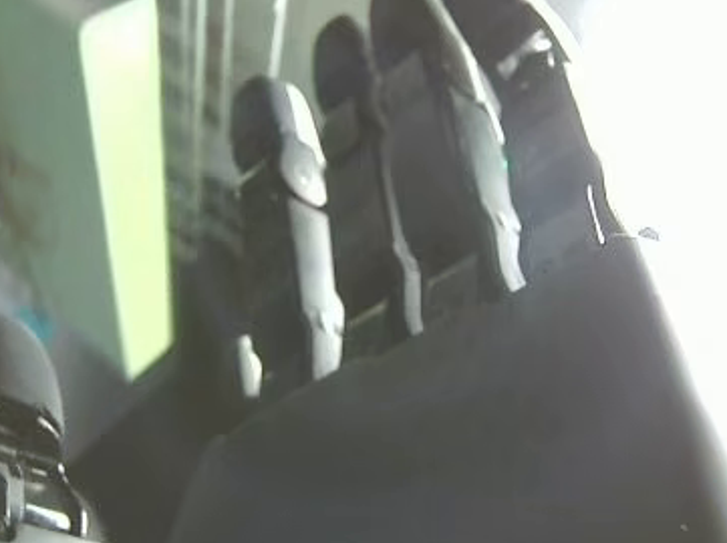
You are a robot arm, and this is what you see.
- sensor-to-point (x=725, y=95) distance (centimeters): 41
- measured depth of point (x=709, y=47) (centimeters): 39
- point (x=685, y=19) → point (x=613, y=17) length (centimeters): 4
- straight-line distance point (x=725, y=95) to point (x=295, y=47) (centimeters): 29
